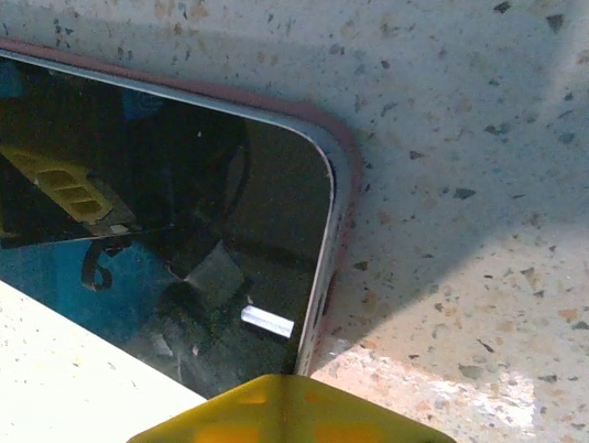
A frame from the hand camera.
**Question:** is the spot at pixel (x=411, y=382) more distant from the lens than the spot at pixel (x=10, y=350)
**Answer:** no

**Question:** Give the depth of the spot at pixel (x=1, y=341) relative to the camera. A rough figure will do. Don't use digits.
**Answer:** seventeen centimetres

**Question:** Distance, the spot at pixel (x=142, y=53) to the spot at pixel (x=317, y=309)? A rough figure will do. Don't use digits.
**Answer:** seven centimetres

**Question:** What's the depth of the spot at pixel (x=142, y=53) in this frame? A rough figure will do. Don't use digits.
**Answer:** eleven centimetres

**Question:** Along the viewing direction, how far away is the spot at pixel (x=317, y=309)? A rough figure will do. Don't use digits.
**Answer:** nine centimetres

